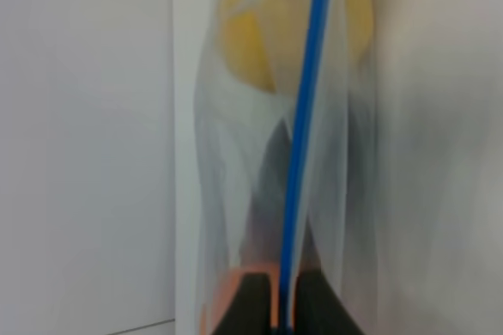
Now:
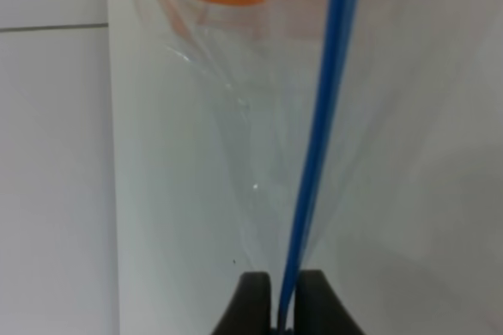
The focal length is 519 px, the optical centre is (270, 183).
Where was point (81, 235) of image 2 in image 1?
out of view
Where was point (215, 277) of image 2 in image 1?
out of view
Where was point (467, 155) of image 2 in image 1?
out of view
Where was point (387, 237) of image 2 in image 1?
out of view
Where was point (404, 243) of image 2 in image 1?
out of view
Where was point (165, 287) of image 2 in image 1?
out of view
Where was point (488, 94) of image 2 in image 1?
out of view
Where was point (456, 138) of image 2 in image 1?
out of view
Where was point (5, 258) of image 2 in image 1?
out of view
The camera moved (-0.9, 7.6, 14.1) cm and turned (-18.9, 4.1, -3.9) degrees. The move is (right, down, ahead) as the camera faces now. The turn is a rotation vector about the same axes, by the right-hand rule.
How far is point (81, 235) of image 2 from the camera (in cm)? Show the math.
Same point in image 1: out of view, so can't triangulate
Depth ≈ 55.1 cm
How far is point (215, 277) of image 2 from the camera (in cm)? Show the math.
Same point in image 1: out of view, so can't triangulate
Depth ≈ 39.1 cm
